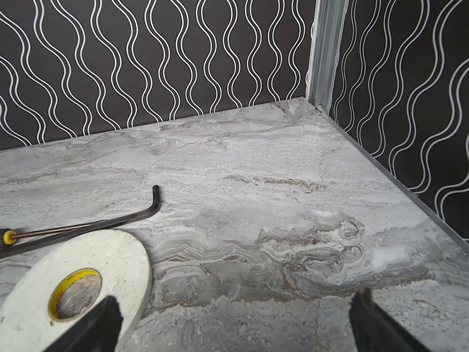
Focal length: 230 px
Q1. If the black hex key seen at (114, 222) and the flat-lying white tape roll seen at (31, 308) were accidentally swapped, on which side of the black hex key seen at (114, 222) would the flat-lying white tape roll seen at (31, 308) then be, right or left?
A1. Right

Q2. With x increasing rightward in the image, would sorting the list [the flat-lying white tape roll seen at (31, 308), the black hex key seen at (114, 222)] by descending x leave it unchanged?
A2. No

